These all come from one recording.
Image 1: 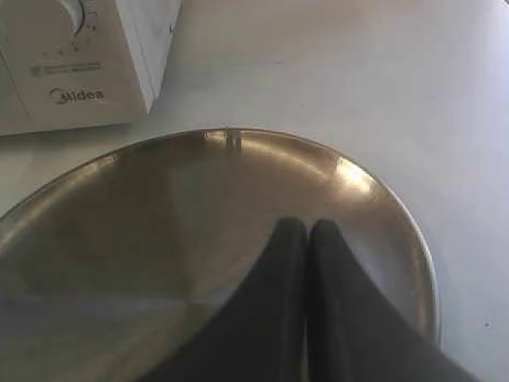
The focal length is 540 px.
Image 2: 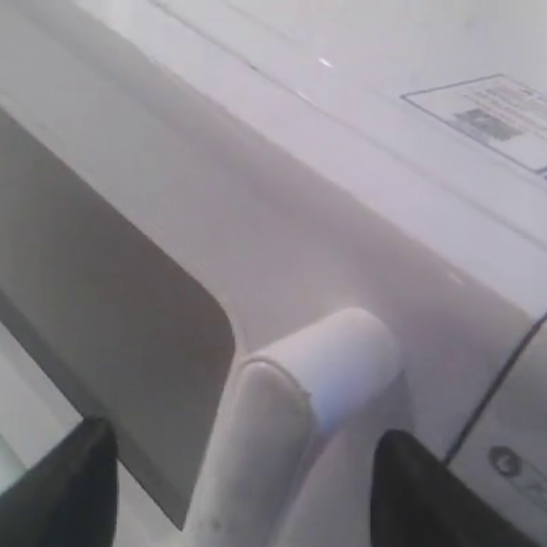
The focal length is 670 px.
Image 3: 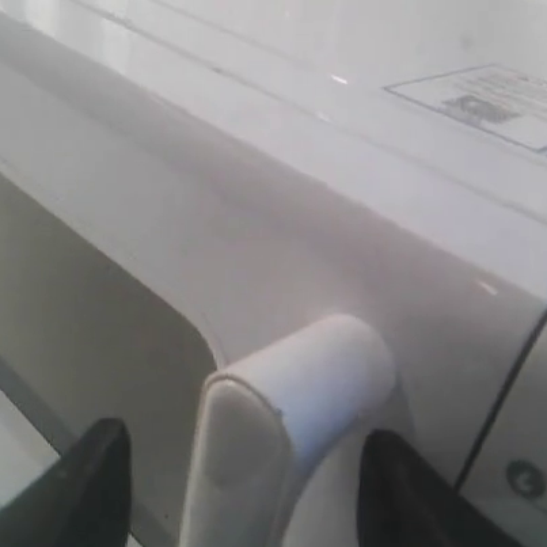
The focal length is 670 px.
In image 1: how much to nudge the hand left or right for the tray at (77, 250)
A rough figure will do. 5 inches to the left.
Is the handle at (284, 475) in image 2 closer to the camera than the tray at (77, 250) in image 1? Yes.
